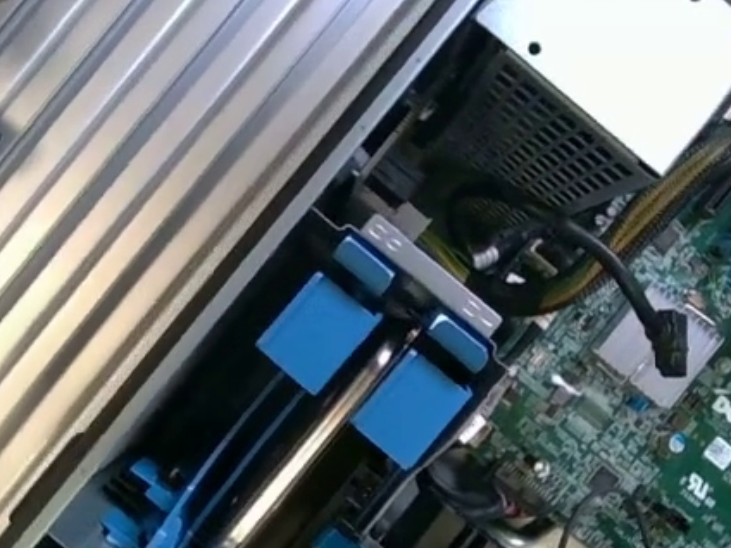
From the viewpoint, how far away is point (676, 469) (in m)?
0.33

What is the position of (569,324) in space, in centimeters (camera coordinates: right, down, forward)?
(9.6, 2.5, 32.5)

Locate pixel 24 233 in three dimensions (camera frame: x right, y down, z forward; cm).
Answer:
(-16.8, -2.0, 32.7)

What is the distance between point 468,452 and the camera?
0.32m

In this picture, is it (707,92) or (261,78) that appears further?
(261,78)

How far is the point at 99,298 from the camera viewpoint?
12.94 inches

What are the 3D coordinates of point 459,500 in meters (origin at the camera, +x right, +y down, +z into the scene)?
(0.042, 0.102, 0.300)

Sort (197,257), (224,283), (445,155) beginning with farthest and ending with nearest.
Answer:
(197,257)
(445,155)
(224,283)

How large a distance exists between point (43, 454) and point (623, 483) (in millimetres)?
284

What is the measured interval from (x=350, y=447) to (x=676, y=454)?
0.701 ft

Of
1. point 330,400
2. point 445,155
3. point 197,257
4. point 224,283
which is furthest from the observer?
point 197,257

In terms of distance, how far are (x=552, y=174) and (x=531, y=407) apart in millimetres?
139

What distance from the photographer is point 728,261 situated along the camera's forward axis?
12.59 inches

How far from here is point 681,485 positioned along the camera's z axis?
32.5 centimetres

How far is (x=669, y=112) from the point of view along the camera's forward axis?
7.05 inches

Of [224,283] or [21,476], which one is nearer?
[224,283]

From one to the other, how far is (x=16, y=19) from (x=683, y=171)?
30.9 centimetres

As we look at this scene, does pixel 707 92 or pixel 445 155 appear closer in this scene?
pixel 707 92

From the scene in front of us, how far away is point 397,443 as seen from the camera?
177mm

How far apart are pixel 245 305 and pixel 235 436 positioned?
0.130 ft

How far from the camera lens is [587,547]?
31.9 centimetres

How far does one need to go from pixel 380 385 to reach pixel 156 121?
21.9 centimetres

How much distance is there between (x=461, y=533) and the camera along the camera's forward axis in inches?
9.48
